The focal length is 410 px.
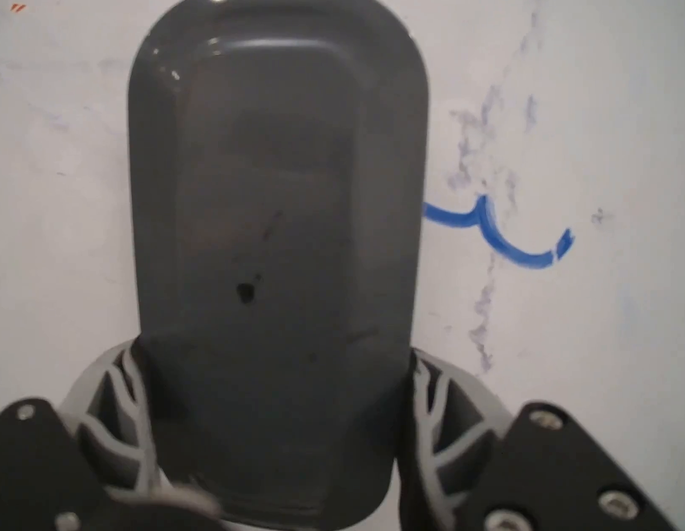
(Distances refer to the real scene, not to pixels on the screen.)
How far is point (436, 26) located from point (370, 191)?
43 millimetres

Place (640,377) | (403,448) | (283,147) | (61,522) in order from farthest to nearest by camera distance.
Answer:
1. (640,377)
2. (403,448)
3. (283,147)
4. (61,522)

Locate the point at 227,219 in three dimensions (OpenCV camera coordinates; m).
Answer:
(-0.021, -0.008, 0.076)

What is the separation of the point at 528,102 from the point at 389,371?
6.7 cm

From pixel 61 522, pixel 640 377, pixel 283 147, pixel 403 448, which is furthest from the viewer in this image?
pixel 640 377

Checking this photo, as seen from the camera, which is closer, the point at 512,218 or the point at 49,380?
the point at 512,218

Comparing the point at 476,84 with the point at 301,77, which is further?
the point at 476,84

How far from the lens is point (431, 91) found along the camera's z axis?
0.295 ft

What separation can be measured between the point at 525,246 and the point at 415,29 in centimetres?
5.7

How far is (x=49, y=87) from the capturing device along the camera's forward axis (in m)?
0.090

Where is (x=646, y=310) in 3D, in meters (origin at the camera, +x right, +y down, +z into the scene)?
(0.082, 0.013, 0.108)

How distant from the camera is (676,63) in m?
0.085

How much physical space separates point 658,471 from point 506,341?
0.084 metres

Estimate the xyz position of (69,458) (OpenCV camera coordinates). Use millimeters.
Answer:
(-43, 32, 58)

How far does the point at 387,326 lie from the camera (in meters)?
0.088

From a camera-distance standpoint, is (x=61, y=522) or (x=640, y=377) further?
(x=640, y=377)

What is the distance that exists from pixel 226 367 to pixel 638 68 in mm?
114

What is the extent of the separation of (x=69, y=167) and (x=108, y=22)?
1.57 inches

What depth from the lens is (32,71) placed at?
89 mm

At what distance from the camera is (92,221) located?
0.104 meters

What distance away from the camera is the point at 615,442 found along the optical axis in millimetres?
125

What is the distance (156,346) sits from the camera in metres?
0.090

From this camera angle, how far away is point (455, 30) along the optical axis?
0.085 metres
